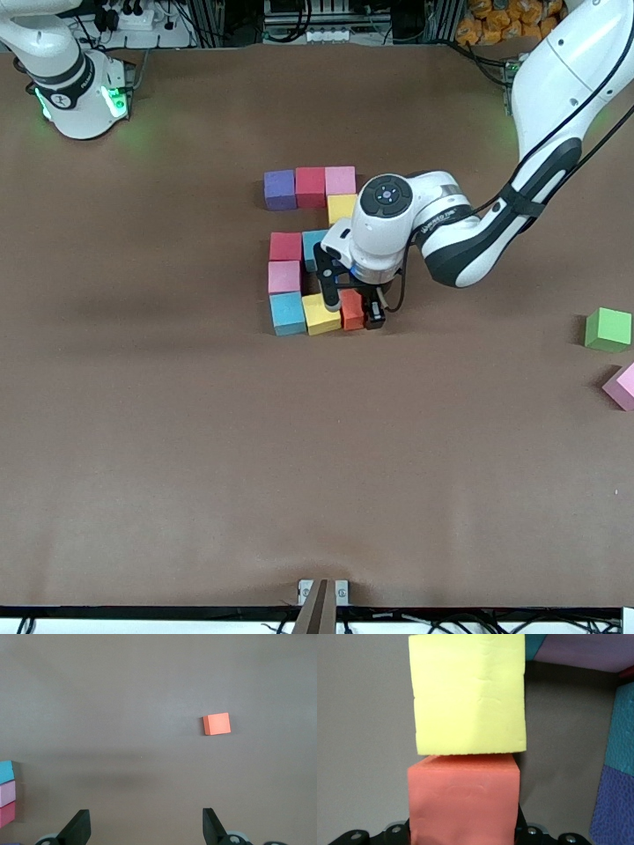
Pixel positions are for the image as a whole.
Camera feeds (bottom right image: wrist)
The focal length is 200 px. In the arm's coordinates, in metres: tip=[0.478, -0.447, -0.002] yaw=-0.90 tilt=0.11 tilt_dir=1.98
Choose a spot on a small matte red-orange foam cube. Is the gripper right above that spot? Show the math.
Small matte red-orange foam cube: at (462, 808)
Spot straight below the gripper: (470, 817)
Error right in the picture ~ 0.007 m, after correcting for the viewing angle (in raw pixels, the point is left of the landing spot)
Error up in the picture ~ 0.029 m
Picture right, in the arm's axes = (cos(yaw), sin(yaw)) = (cos(-0.90), sin(-0.90)) = (0.622, -0.783)
Picture up, in the arm's axes = (-sin(yaw), cos(yaw)) = (0.783, 0.622)
Move = error right * picture right + error up * picture up = 0.007 * (0.622, -0.783) + 0.029 * (0.783, 0.622) = (0.027, 0.013) m
Goal = tip + move = (0.478, -0.447) + (0.027, 0.013) = (0.505, -0.434) m
Length of the move = sqrt(0.027**2 + 0.013**2) = 0.030 m
Lined up (within 0.02 m)? 0.030 >= 0.02, so no
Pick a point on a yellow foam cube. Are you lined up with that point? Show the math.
Yellow foam cube: at (470, 691)
Spot straight below the gripper: (470, 817)
Error right in the picture ~ 0.012 m
Error up in the picture ~ 0.090 m
Picture right, in the arm's axes = (cos(yaw), sin(yaw)) = (cos(-0.90), sin(-0.90)) = (0.622, -0.783)
Picture up, in the arm's axes = (-sin(yaw), cos(yaw)) = (0.783, 0.622)
Move = error right * picture right + error up * picture up = 0.012 * (0.622, -0.783) + 0.090 * (0.783, 0.622) = (0.078, 0.047) m
Goal = tip + move = (0.478, -0.447) + (0.078, 0.047) = (0.556, -0.400) m
Length of the move = sqrt(0.078**2 + 0.047**2) = 0.091 m
Lined up (within 0.02 m)? 0.091 >= 0.02, so no
